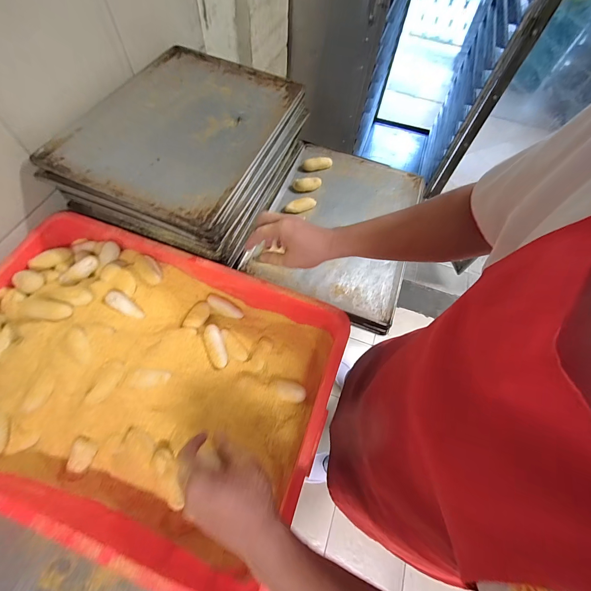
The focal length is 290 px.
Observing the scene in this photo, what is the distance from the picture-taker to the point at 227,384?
0.49m

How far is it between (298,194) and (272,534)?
2.156 feet

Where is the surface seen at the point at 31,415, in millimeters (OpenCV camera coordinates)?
(-399, 181, 437)

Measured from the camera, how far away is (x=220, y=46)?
0.90 meters

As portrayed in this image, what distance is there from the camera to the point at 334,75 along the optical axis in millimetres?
1453

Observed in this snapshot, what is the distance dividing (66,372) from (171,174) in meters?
0.37

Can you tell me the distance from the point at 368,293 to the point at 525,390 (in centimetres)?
44.3

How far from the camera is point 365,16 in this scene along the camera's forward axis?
120.6 cm

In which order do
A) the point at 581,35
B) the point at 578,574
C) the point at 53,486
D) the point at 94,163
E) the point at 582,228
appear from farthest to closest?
the point at 581,35, the point at 94,163, the point at 53,486, the point at 582,228, the point at 578,574

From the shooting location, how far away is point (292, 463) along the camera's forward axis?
1.381 feet

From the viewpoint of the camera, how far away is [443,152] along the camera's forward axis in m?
1.61

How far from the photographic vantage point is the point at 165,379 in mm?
473

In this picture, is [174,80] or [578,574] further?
[174,80]

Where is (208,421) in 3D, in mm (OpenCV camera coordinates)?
(-135, 196, 450)

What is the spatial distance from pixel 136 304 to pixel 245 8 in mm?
1076

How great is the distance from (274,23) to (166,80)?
84.7cm

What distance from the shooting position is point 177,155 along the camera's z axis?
55.3cm

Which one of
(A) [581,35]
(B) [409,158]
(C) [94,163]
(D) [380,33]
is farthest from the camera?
(B) [409,158]

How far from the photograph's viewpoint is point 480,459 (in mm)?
193

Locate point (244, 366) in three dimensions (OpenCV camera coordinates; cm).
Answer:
(-9.2, 12.8, 51.8)

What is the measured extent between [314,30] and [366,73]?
32.9 cm

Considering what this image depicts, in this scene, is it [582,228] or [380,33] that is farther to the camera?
[380,33]

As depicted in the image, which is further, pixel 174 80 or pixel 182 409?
pixel 174 80
